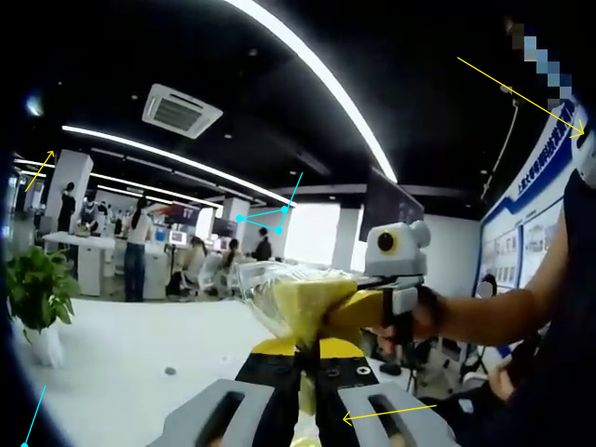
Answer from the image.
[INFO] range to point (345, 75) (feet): 4.4
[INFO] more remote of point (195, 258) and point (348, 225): point (348, 225)
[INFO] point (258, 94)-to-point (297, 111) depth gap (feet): 1.0
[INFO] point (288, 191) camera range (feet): 15.7
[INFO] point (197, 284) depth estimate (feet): 7.9
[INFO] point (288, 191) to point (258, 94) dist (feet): 10.1
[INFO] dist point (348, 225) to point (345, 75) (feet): 12.3
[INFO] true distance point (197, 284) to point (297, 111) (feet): 8.7
